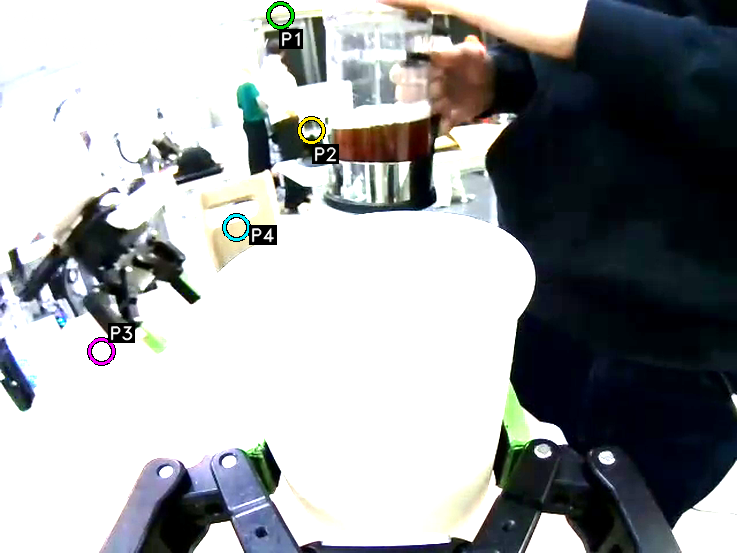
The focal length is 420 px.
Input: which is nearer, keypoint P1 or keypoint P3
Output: Keypoint P3.
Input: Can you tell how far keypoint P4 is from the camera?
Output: 0.52 metres.
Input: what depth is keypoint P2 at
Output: 4.72 metres.
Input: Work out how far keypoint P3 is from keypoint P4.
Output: 0.35 metres.
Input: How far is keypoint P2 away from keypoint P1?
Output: 2.26 metres.
